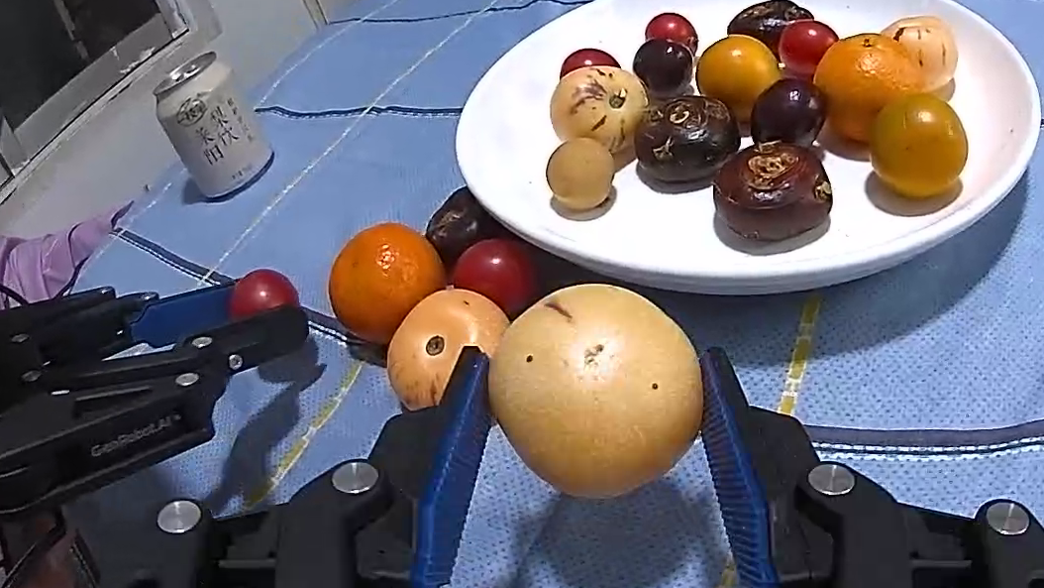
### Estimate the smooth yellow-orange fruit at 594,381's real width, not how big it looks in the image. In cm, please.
about 3.9 cm

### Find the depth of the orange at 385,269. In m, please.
about 0.206 m

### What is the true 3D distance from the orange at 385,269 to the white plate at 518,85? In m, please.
about 0.134 m

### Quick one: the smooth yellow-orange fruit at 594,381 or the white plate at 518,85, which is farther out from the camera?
the white plate

